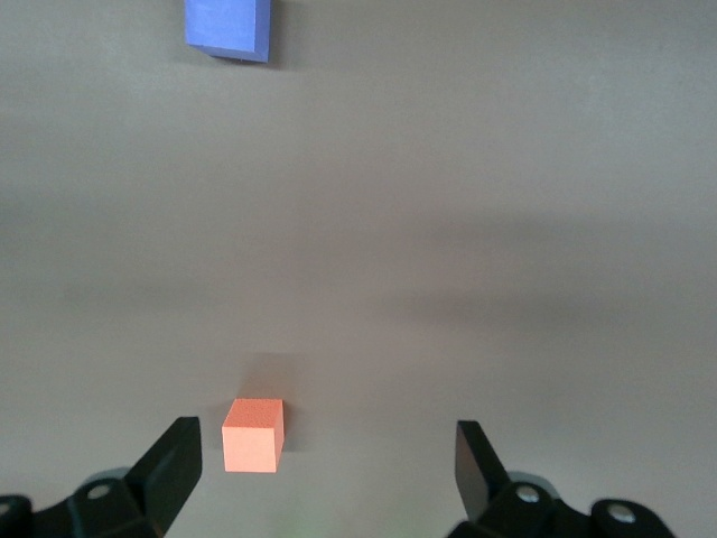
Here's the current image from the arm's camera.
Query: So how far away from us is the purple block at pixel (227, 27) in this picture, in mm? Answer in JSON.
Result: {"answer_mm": 368}
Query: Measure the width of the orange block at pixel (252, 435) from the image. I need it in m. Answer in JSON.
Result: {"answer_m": 0.077}
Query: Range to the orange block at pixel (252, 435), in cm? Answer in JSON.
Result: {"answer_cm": 49.8}
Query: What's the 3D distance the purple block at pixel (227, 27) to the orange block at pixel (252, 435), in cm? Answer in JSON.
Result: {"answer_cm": 41.9}
